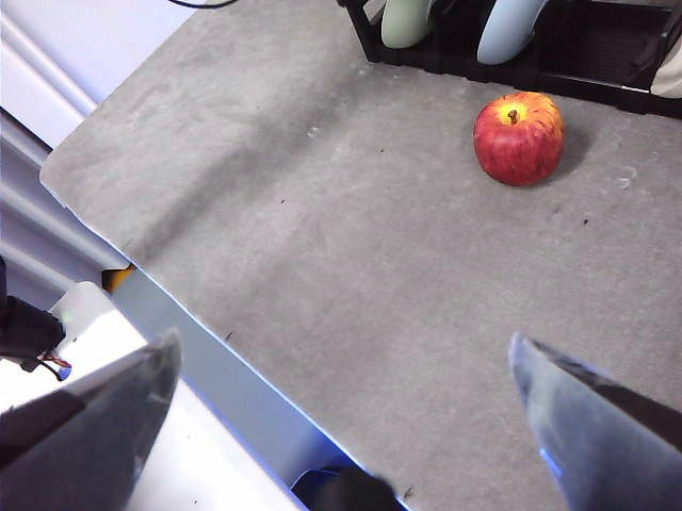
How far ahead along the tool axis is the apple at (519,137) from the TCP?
26.9 cm.

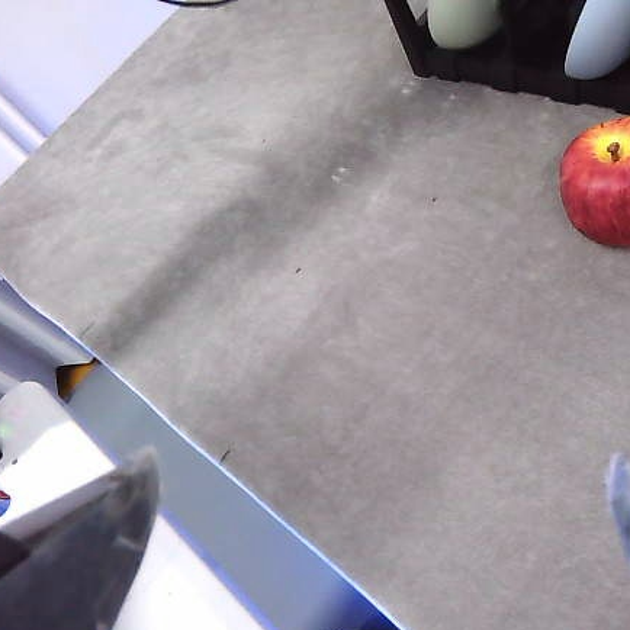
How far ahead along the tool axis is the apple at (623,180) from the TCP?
26.5 cm.

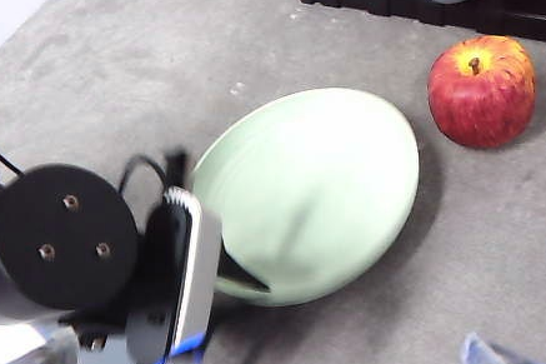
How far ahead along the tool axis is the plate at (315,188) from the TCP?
32.9 cm.

